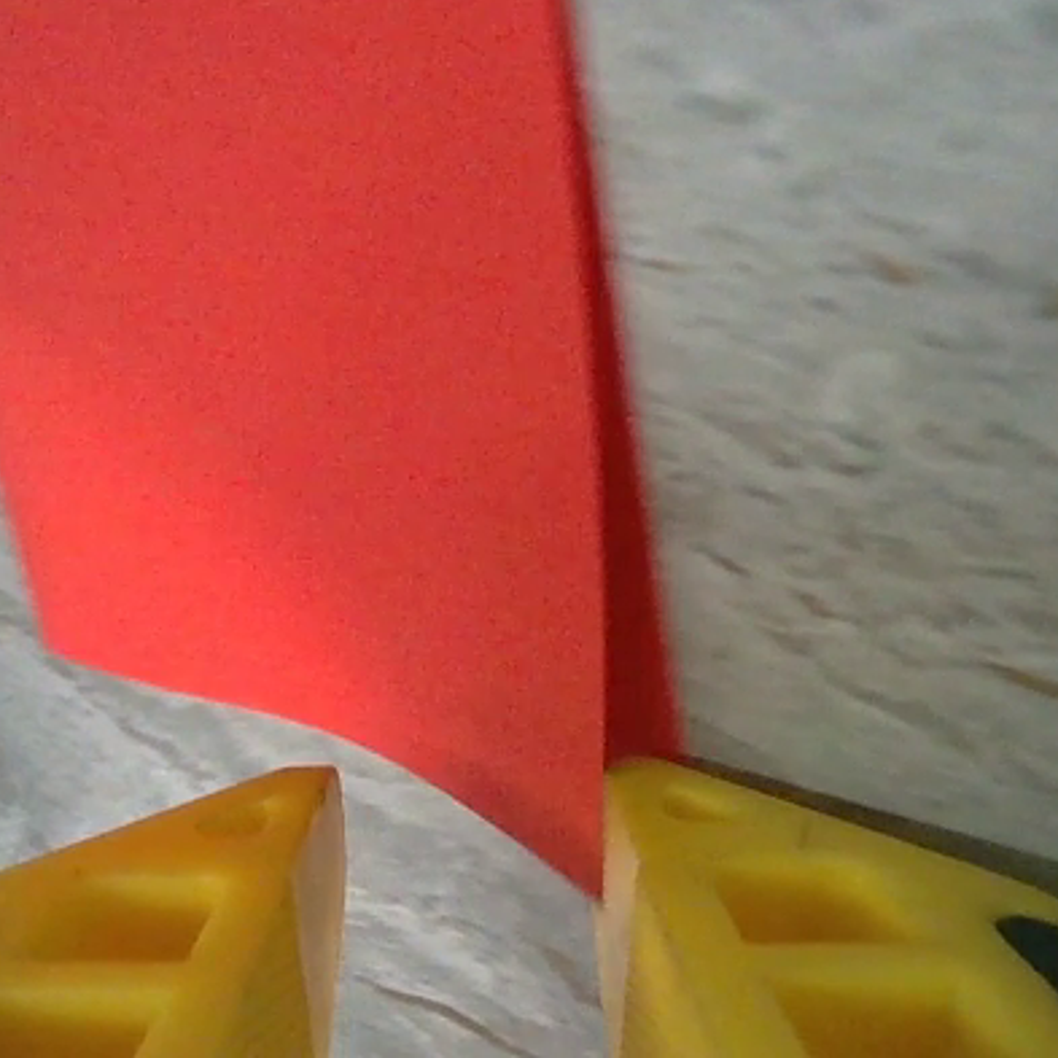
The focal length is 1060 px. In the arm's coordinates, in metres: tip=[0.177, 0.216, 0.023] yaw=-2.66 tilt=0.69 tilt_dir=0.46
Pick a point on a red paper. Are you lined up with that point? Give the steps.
Red paper: at (222, 49)
Spot straight below the gripper: (544, 738)
Gap right in the image: about -0.034 m
Gap up in the image: about 0.062 m
Image right, in the arm's axes = (cos(yaw), sin(yaw)) = (cos(-2.66), sin(-2.66)) = (-0.886, -0.463)
Image up, in the arm's axes = (-sin(yaw), cos(yaw)) = (0.463, -0.886)
Move = gap right * image right + gap up * image up = -0.034 * (-0.886, -0.463) + 0.062 * (0.463, -0.886) = (0.059, -0.039) m
New position = tip + move = (0.177, 0.216) + (0.059, -0.039) = (0.236, 0.177) m
Length of the move = sqrt(0.059^2 + (-0.039)^2) = 0.071 m
Lined up (within 0.02 m)? 0.071 >= 0.02, so no
